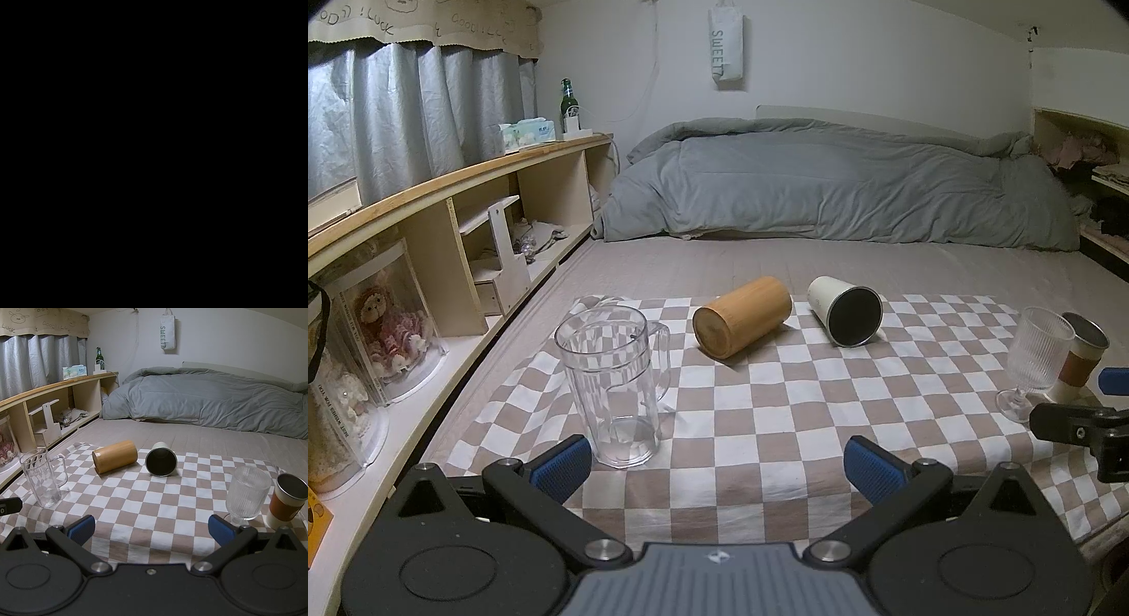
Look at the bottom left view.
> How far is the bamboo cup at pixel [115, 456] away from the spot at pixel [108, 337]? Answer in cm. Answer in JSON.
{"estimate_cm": 138.8}
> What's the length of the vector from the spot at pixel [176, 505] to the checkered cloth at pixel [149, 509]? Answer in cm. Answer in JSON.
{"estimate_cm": 6.2}
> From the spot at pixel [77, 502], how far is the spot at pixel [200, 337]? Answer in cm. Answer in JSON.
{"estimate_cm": 145.3}
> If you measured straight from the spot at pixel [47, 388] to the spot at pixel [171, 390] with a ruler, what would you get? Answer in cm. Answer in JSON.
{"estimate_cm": 77.2}
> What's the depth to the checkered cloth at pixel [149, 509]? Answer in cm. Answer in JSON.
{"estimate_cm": 37.4}
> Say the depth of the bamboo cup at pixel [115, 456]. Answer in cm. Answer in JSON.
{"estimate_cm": 48.6}
